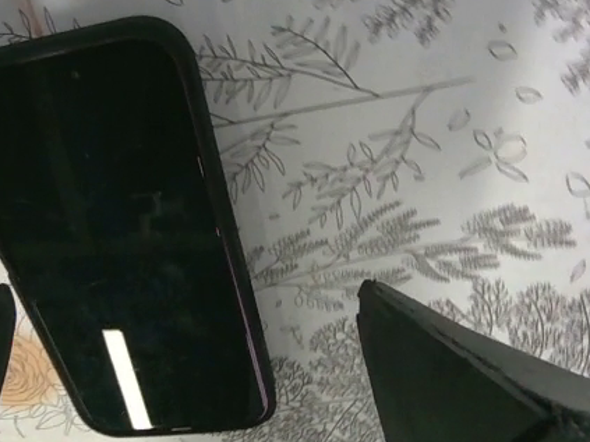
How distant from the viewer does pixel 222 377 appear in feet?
0.689

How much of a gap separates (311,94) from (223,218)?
0.043 meters

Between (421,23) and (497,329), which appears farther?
(497,329)

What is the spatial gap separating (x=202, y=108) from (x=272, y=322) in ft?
0.283

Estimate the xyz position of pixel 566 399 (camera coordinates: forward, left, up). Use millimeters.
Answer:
(81, -33, -22)

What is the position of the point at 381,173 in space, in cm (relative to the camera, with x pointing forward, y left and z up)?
(18.3, -2.4, 1.4)

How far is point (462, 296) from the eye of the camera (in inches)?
8.25

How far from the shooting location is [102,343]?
19.9cm

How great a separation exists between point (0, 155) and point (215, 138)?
0.202 ft

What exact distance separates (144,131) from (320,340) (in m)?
0.101

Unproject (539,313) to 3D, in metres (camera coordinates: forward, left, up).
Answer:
(0.215, -0.078, -0.030)

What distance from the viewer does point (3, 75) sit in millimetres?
148

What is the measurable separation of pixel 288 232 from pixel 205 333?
4.4cm

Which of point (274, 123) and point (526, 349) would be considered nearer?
point (274, 123)

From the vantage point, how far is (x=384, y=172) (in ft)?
0.600

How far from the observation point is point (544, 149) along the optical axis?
182 mm

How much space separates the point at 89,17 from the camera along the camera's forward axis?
0.501ft

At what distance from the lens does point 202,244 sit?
0.180 meters

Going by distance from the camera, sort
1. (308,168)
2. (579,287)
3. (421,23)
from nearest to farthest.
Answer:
1. (421,23)
2. (308,168)
3. (579,287)

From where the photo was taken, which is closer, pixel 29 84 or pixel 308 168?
pixel 29 84

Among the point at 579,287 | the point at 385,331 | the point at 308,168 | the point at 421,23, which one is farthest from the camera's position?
the point at 579,287

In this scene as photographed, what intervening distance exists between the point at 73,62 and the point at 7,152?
0.112ft

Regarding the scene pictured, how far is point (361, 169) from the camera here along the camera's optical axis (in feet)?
0.598
